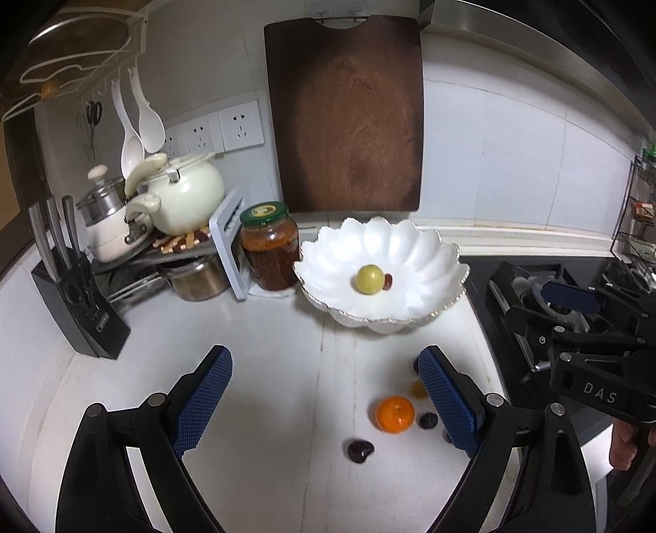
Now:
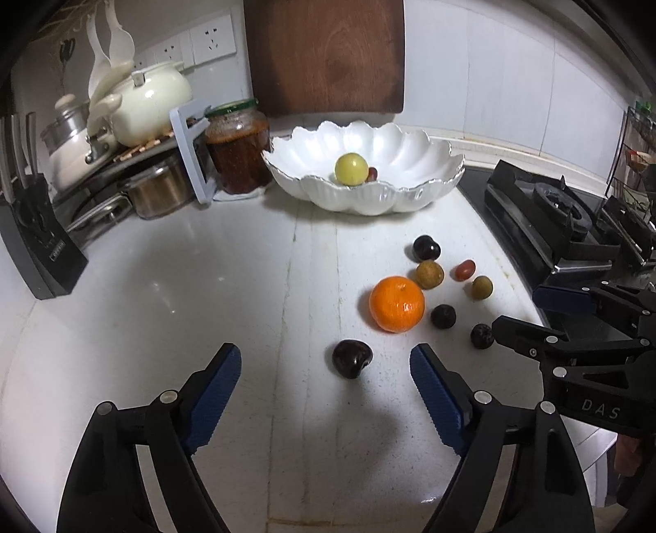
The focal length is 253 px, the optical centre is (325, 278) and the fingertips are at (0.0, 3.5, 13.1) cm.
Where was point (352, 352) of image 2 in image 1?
[360, 448]
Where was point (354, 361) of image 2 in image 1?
[361, 454]
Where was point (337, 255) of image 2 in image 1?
[355, 367]
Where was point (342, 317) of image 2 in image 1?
[356, 419]
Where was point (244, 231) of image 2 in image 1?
[279, 334]
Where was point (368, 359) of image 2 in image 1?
[372, 454]
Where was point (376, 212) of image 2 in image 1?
[388, 332]
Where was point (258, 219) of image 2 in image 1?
[290, 323]
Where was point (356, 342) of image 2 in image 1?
[363, 441]
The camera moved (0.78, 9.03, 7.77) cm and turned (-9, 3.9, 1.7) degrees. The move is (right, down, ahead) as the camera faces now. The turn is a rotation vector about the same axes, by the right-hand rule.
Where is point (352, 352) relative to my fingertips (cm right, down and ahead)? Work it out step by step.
Match in image 1: (360, 448)
Lens distortion: too large to triangulate
Depth ≈ 16.7 cm
Right of the camera ≈ 1.9 cm
Down from the camera ≈ 5.0 cm
Offset = (right, down, depth) − fingertips = (1.9, 5.0, 16.7) − (0.0, 3.5, 13.1) = (1.9, 1.5, 3.6) cm
Between the fingers? no
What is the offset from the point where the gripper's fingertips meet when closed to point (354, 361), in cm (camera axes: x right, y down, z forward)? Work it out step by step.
Match in image 1: (361, 454)
Lens distortion: too large to triangulate
Depth ≈ 16.3 cm
Right of the camera ≈ 2.0 cm
Down from the camera ≈ 5.6 cm
Offset = (right, down, depth) − fingertips = (2.0, 5.6, 16.3) − (0.0, 3.5, 13.1) = (2.0, 2.1, 3.2) cm
Between the fingers? no
